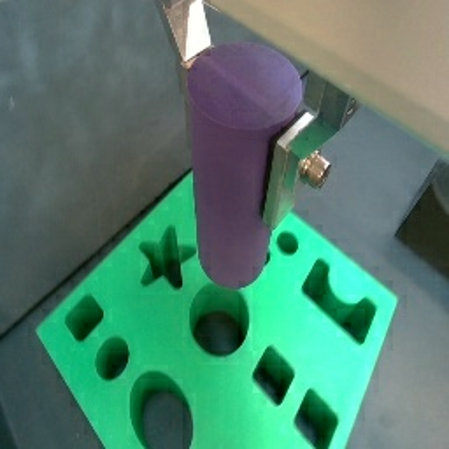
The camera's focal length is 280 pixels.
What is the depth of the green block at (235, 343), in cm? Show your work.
Real size ≈ 24.7 cm
Opposite edges: (79, 285), (363, 391)
Size in the image = sqrt((363 - 79)^2 + (391 - 285)^2) = 303 px
Depth = focal length * real size / size in the image = 280 * 24.7 / 303 = 22.8 cm
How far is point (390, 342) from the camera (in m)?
0.28
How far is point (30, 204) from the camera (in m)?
0.28
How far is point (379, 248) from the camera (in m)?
0.34
